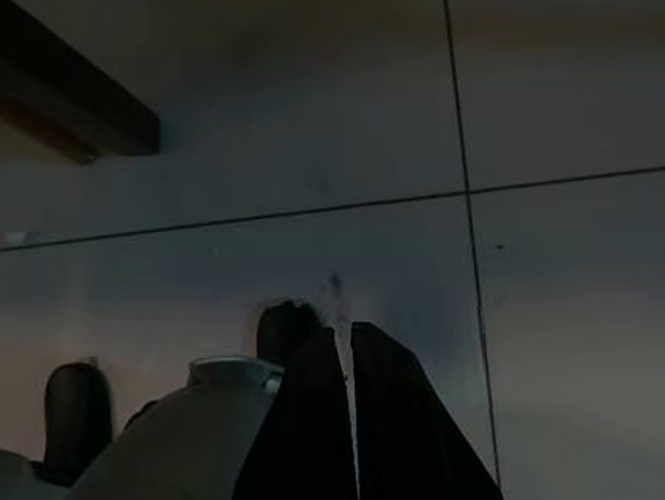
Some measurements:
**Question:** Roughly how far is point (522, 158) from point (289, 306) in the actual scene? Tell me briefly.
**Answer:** The estimated distance from point (289, 306) to point (522, 158) is 275 mm.

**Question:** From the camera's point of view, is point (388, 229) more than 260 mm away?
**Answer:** Yes.

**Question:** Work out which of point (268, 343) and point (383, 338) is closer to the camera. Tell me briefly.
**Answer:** In the depth comparison of point (268, 343) and point (383, 338), the closer one is point (383, 338).

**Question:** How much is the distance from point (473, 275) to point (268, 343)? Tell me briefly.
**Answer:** Point (473, 275) and point (268, 343) sit about 216 mm from each other.

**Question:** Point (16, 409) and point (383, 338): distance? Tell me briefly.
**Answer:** As the crow flies, point (16, 409) to point (383, 338) is 691 mm.

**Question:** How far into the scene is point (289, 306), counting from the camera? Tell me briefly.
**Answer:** The camera is separated from point (289, 306) by 638 mm.

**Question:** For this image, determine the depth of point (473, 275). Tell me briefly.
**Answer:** The depth of point (473, 275) is 641 mm.

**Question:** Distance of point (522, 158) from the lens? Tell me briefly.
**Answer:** The estimated depth of point (522, 158) from the camera is 645 mm.

